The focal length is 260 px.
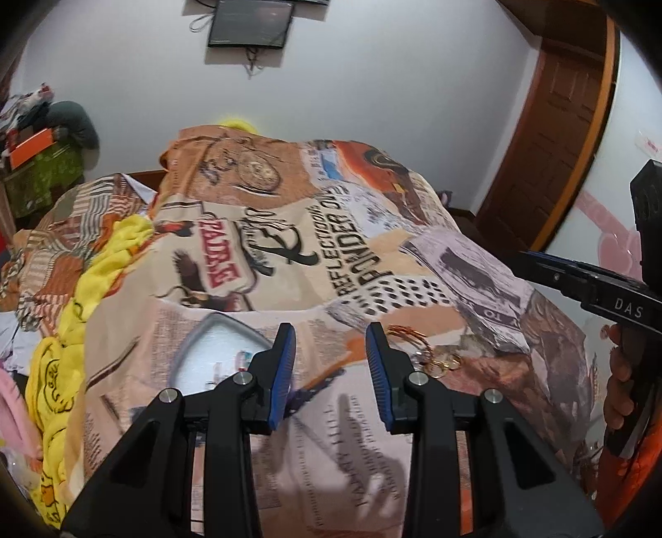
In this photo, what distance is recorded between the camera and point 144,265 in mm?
241

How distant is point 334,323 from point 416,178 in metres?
0.667

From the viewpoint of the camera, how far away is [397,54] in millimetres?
1070

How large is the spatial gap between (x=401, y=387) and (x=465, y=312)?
0.240 m

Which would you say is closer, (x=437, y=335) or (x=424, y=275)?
(x=437, y=335)

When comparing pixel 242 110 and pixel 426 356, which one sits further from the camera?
pixel 242 110

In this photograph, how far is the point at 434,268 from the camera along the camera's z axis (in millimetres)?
345

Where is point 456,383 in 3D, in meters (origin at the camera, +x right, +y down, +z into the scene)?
(0.109, 0.102, 0.187)

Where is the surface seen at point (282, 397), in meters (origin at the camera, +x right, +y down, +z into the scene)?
(-0.017, 0.045, 0.078)

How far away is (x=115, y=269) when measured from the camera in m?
0.294

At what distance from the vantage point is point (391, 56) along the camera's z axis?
1.083 meters

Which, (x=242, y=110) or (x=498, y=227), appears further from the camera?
(x=498, y=227)

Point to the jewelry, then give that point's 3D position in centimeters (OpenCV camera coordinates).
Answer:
(438,360), at (9.9, 8.7, 21.1)

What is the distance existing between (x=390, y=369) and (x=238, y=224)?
0.325 meters

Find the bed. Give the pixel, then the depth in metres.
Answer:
(289, 248), 0.330 metres

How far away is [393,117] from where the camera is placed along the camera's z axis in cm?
138.2

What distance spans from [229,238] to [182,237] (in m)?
0.066

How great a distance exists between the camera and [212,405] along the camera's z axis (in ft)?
0.200

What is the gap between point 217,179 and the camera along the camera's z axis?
49.1 centimetres
